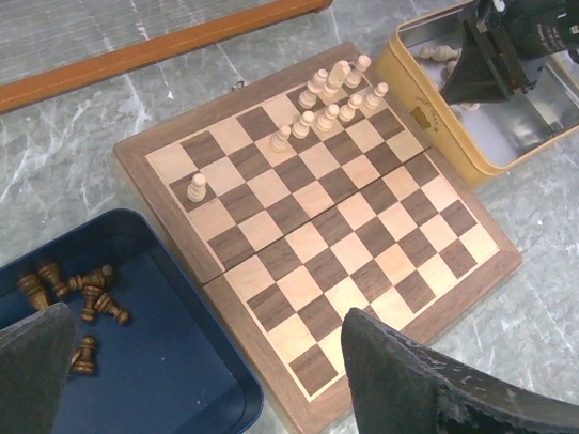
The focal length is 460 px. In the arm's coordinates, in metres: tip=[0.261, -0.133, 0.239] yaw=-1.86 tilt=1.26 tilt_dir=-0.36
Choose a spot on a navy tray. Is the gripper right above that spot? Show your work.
Navy tray: pixel (181, 406)
Where the gripper would land: (152, 385)
Error right in the picture: about 0.022 m
Error up in the picture: about -0.015 m
Picture right, in the arm's axes = (cos(yaw), sin(yaw)) = (cos(-1.86), sin(-1.86)) = (-0.285, -0.958)
Picture up, in the arm's axes = (-sin(yaw), cos(yaw)) = (0.958, -0.285)
Move = error right * picture right + error up * picture up = 0.022 * (-0.285, -0.958) + (-0.015) * (0.958, -0.285) = (-0.021, -0.017) m
New position = tip + move = (0.261, -0.133) + (-0.021, -0.017) = (0.240, -0.150) m
Length of the move = sqrt((-0.021)^2 + (-0.017)^2) = 0.027 m
Lined up (within 0.02 m)? 0.027 >= 0.02, so no
